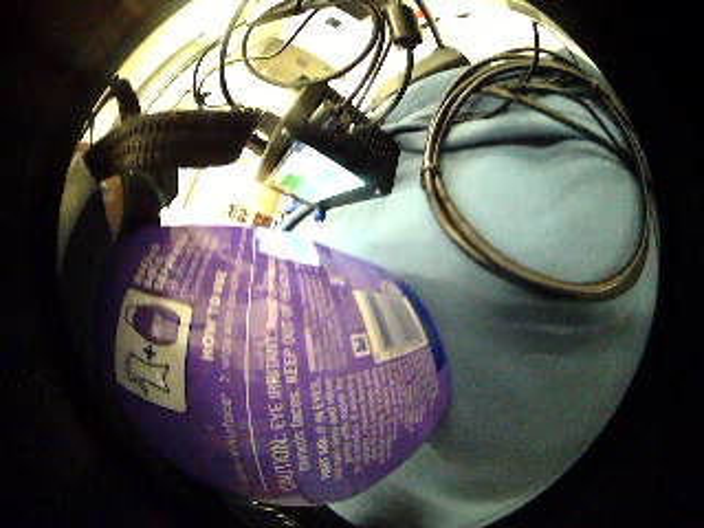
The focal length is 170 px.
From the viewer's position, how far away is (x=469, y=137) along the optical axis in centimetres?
7.4
